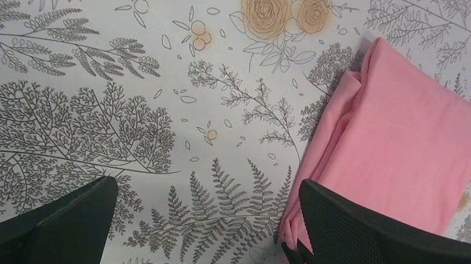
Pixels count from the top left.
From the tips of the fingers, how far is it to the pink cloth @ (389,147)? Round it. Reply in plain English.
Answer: The Euclidean distance from the gripper fingertips to the pink cloth @ (389,147) is 0.21 m.
